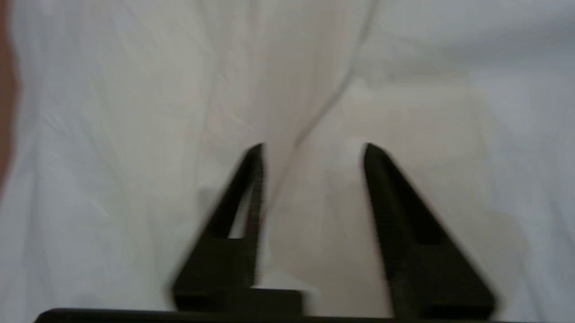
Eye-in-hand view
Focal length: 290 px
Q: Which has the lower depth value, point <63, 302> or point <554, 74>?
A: Point <554, 74>.
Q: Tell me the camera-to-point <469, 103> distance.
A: 128 millimetres.
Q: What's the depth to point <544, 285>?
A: 100 millimetres.
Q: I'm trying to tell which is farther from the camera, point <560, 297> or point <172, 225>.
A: Point <172, 225>.
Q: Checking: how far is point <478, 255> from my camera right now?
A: 111 millimetres.
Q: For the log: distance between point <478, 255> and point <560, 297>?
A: 25 millimetres.
